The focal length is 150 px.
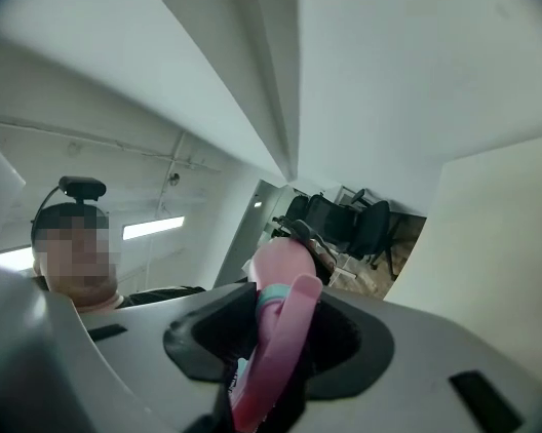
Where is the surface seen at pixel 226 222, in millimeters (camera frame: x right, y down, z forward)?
(-1099, 142, 3738)

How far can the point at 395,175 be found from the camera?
71.0 cm

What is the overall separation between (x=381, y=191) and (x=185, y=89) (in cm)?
143.3

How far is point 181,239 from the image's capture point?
3801mm

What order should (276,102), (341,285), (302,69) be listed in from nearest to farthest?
(302,69) < (276,102) < (341,285)

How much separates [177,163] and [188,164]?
19.4cm

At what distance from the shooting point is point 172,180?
205.5cm

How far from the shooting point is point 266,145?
91.5 centimetres

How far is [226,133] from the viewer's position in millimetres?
1040

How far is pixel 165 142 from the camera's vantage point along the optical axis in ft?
6.06

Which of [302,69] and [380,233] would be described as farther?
[380,233]

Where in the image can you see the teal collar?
(270, 292)

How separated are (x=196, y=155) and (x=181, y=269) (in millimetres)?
3303

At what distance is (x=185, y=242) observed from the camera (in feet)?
13.31

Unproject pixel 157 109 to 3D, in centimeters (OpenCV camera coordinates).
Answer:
(-99.8, -91.7, 100.9)

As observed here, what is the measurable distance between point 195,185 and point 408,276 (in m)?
3.62

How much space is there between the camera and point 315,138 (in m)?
0.85

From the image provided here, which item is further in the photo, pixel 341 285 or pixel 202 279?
pixel 202 279
